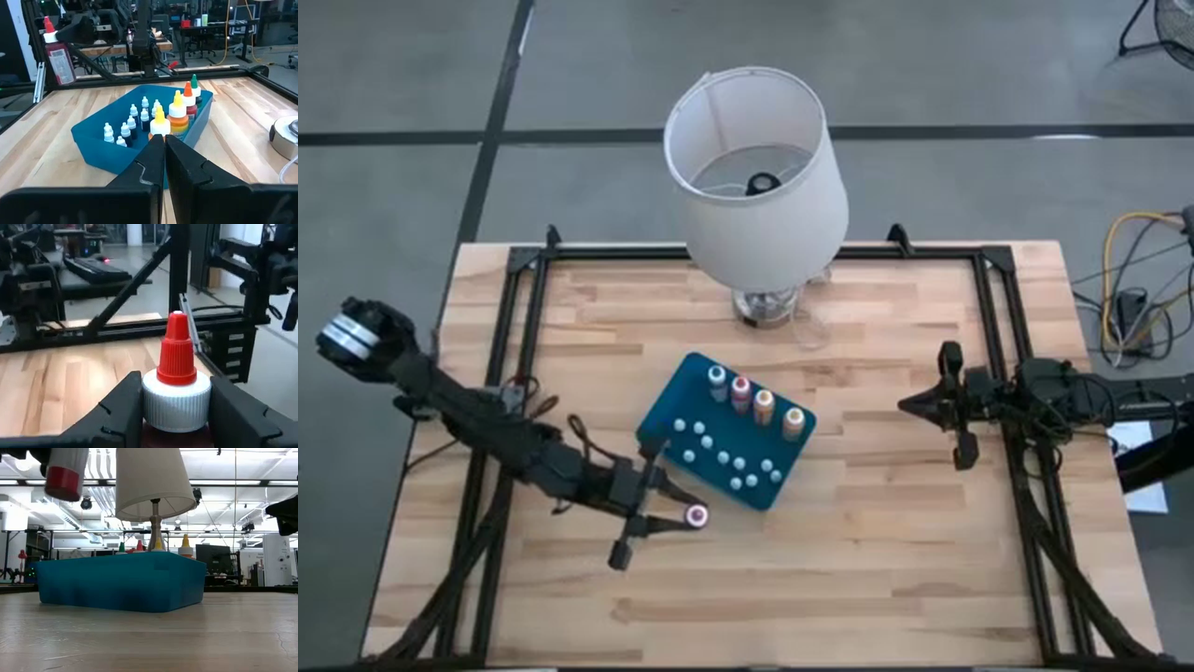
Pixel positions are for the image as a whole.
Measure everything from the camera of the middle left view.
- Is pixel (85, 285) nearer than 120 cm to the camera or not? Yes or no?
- yes
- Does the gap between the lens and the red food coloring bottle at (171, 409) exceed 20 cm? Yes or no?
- no
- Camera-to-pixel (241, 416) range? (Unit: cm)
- It's roughly 7.3 cm from the lens.
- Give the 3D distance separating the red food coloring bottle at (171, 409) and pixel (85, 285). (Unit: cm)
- Best guess: 88.5 cm.
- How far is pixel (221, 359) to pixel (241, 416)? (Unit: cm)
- Approximately 67.4 cm.
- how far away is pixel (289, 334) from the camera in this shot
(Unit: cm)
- Looks like 266.7 cm.
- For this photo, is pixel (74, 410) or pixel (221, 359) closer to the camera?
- Pixel (74, 410) is closer to the camera.
